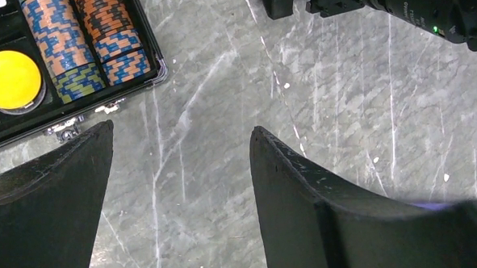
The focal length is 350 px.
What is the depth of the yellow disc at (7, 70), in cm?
29.7
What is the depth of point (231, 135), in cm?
36.6
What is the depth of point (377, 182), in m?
0.41
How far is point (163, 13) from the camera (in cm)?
35.7
